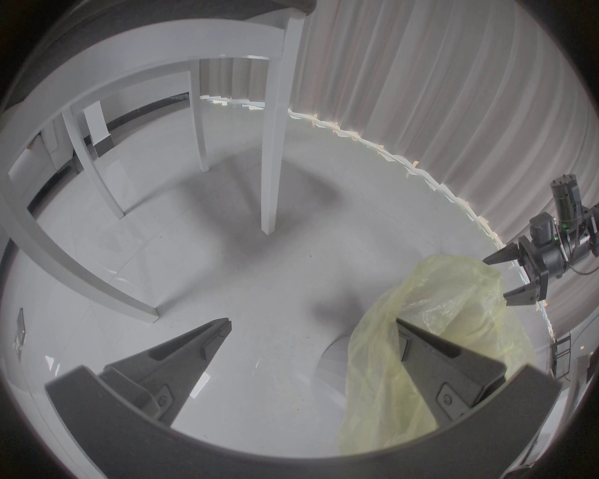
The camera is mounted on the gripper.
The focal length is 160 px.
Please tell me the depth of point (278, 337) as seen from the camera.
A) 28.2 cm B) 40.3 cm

A)

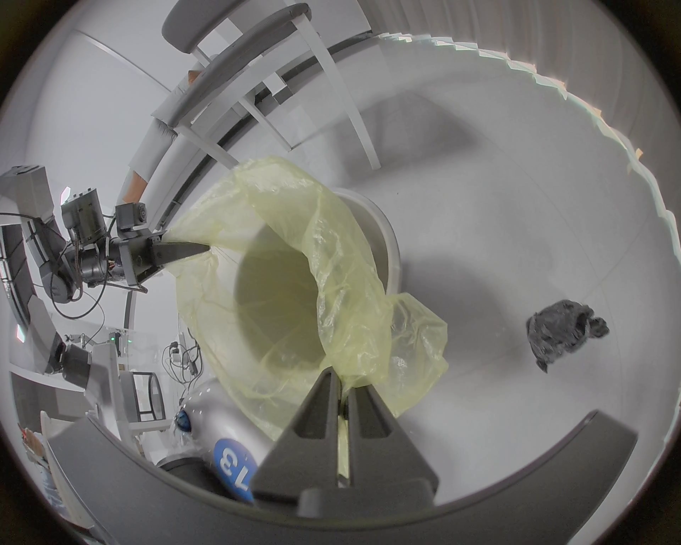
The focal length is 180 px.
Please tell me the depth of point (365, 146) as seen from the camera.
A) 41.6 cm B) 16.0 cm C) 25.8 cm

A)

